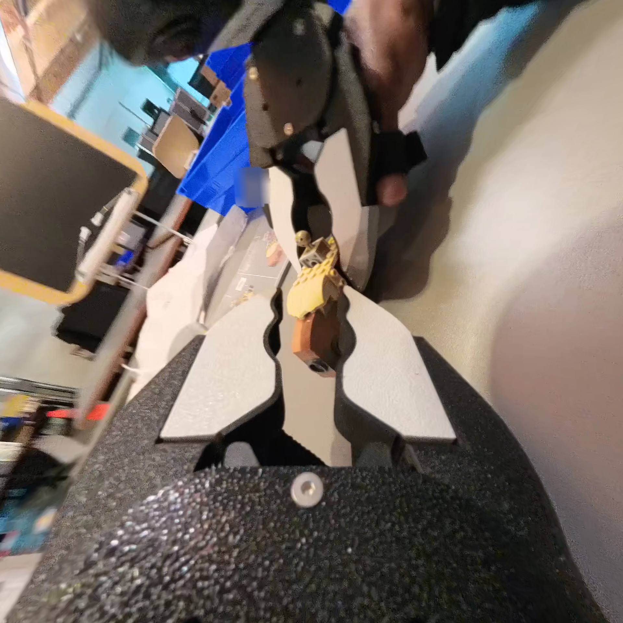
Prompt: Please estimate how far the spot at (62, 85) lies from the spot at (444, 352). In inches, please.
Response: About 294.5 inches

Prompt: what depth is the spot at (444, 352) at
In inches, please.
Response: About 5.5 inches

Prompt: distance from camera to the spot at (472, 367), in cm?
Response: About 12.7 centimeters

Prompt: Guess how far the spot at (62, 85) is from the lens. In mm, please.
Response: About 4610 millimeters

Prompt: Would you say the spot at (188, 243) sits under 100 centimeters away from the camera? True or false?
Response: True

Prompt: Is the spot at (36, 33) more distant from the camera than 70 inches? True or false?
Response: True

